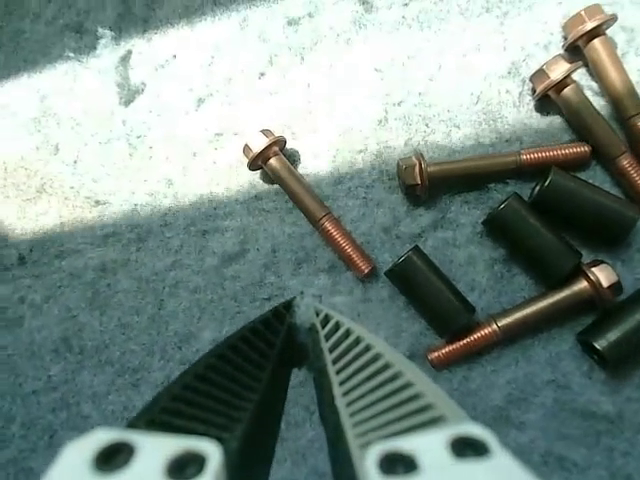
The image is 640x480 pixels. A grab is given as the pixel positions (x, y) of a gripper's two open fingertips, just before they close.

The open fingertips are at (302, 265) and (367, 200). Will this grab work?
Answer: Yes

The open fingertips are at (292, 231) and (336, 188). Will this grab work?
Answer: Yes

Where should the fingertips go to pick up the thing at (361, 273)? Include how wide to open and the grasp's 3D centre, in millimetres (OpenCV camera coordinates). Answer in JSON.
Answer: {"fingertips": [[284, 235], [339, 179]], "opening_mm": 34, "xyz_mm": [-4, -14, 195]}

